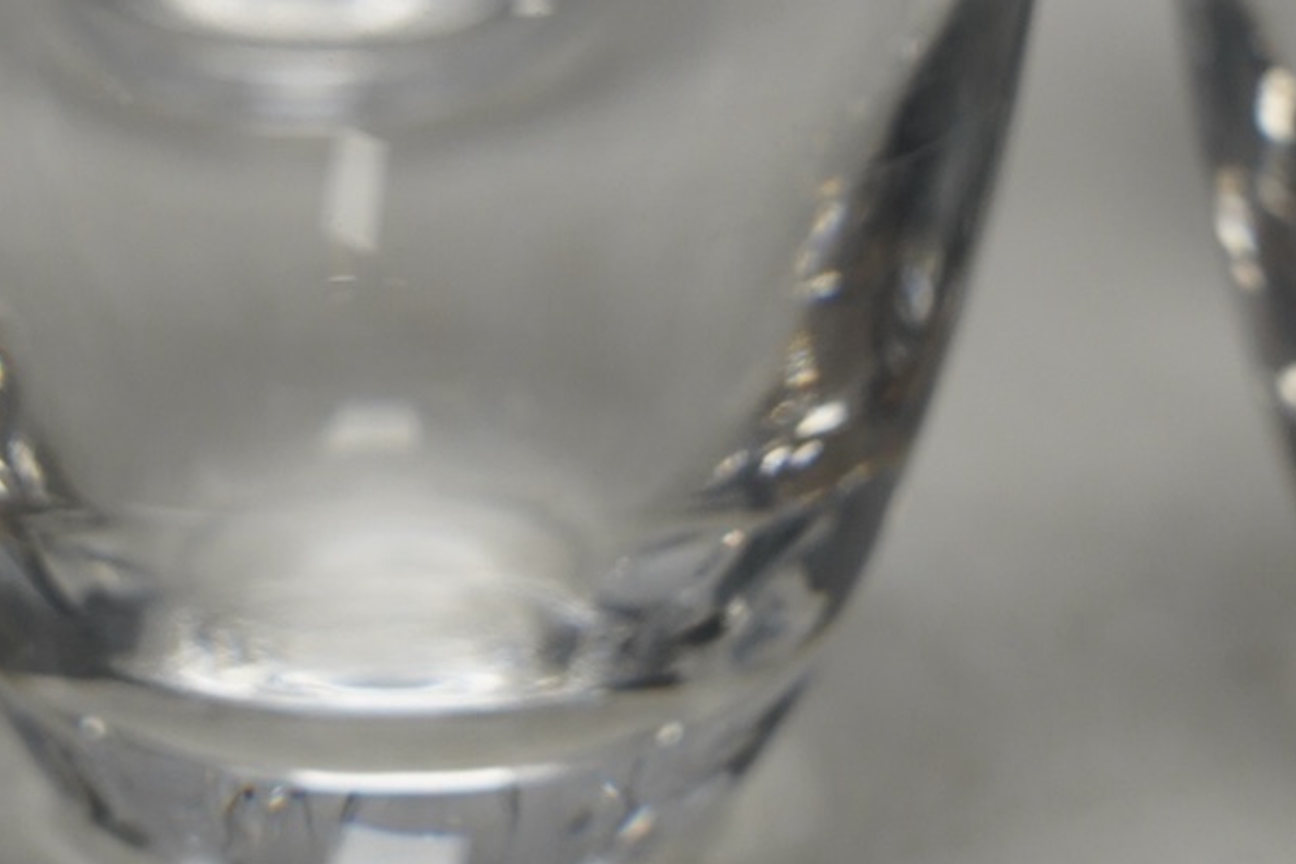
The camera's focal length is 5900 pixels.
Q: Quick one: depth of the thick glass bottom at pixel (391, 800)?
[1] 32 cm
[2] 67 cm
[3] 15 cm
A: 1
